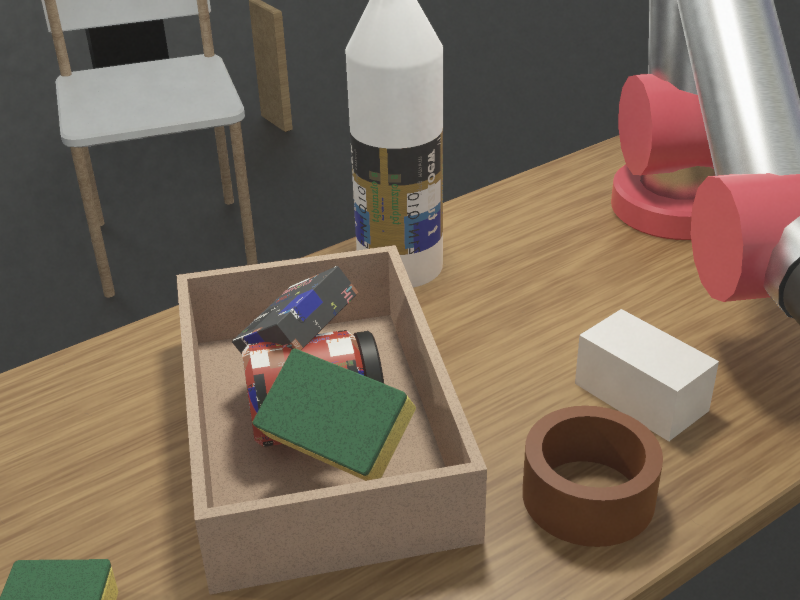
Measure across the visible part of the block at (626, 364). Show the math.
Physical size ≈ 12.1 cm
Edge pixels: (579, 339), (708, 409)
Apparent size = sqrt((708 - 579)^2 + (409 - 339)^2) = 147 px
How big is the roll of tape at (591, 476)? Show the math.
Physical size ≈ 10.9 cm
Edge pixels: (587, 545), (597, 406)
Apparent size = sqrt((597 - 587)^2 + (545 - 406)^2) = 139 px
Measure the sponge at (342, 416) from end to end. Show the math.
Physical size ≈ 10.4 cm
Edge pixels: (272, 385), (398, 442)
Apparent size = sqrt((398 - 272)^2 + (442 - 385)^2) = 138 px
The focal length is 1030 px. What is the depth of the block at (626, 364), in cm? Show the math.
Depth = focal length * physical size / apparent size = 1030 * 12.1 / 147 = 84.8 cm
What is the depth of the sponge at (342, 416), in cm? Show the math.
Depth = focal length * physical size / apparent size = 1030 * 10.4 / 138 = 77.6 cm
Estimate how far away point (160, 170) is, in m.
3.25
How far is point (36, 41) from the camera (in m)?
4.20
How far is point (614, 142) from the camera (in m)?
1.27
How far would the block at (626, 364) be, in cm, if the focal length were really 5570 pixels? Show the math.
Depth = focal length * physical size / apparent size = 5570 * 12.1 / 147 = 458.5 cm
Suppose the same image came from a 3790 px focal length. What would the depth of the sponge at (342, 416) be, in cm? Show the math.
Depth = focal length * physical size / apparent size = 3790 * 10.4 / 138 = 285.6 cm
